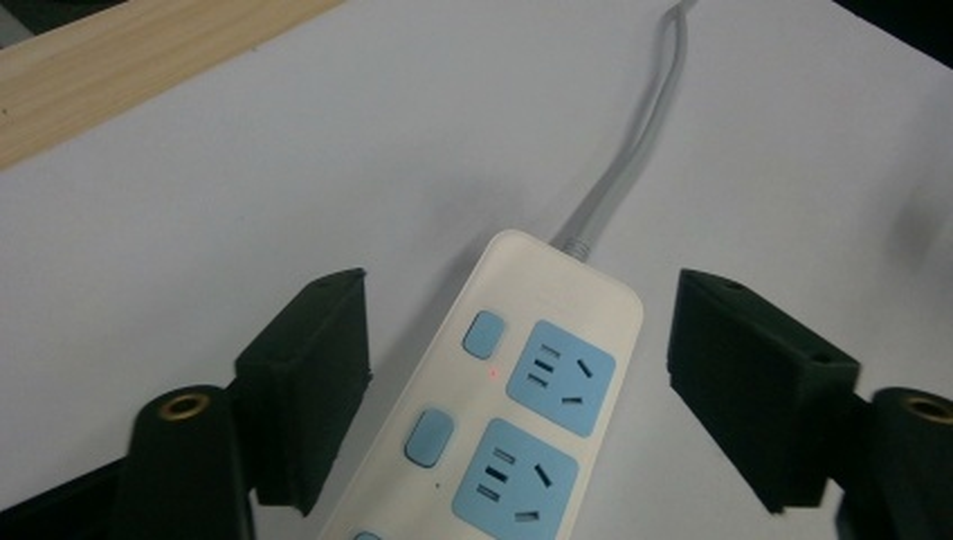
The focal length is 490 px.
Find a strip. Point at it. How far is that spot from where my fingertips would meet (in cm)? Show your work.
Where the fingertips would meet: at (518, 302), depth ≈ 11.4 cm
Strip: at (518, 415), depth ≈ 17.1 cm
Ahead = object depth − fingertip depth = 17.1 − 11.4 = 5.7 cm
Right of the fingertips ≈ 0.5 cm
Down from the fingertips ≈ 4.3 cm
Straight-line distance = √(ahead² + right² + down²) = √(5.7² + 0.5² + 4.3²) = 7.2 cm
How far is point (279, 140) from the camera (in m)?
0.241
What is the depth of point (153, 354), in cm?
18.6
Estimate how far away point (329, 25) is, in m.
0.282
